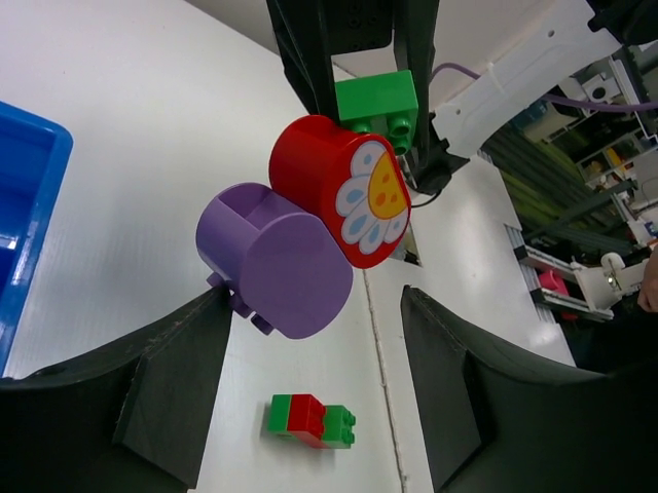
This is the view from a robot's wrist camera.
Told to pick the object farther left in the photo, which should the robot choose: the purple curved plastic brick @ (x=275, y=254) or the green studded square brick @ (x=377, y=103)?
the purple curved plastic brick
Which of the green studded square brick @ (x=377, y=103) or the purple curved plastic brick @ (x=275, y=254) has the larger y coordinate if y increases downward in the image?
the purple curved plastic brick
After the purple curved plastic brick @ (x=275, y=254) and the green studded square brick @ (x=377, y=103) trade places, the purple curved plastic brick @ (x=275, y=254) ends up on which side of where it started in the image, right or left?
right
